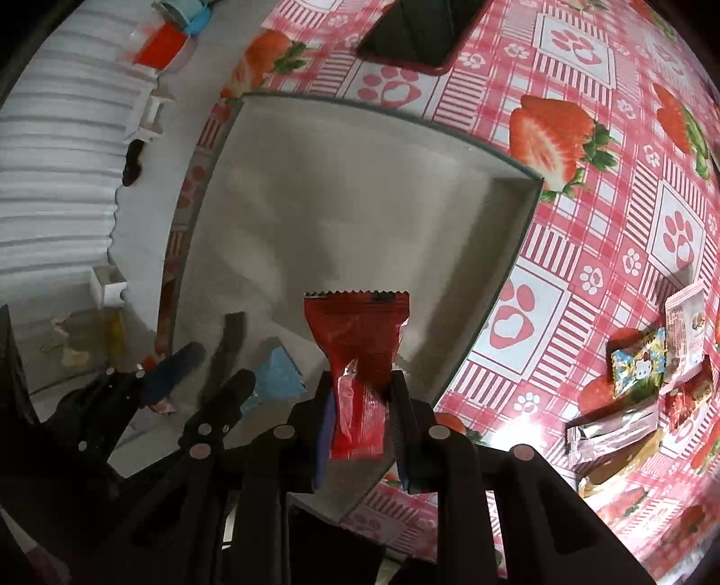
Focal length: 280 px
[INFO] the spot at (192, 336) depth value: 23 cm.
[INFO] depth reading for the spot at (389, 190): 16 cm.
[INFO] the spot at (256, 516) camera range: 4 cm.
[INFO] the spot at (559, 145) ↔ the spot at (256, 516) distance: 23 cm.
